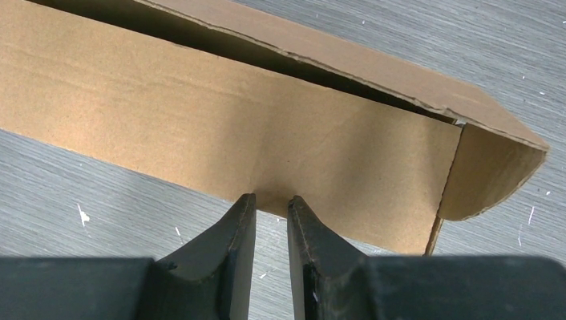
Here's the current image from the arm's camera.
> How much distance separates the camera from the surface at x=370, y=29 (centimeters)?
31.9
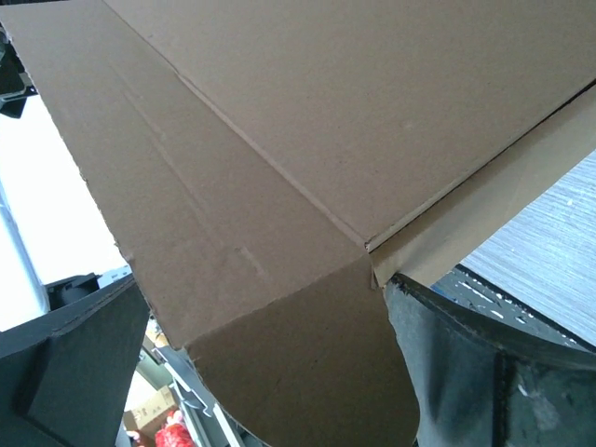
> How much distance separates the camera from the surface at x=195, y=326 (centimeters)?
9.8
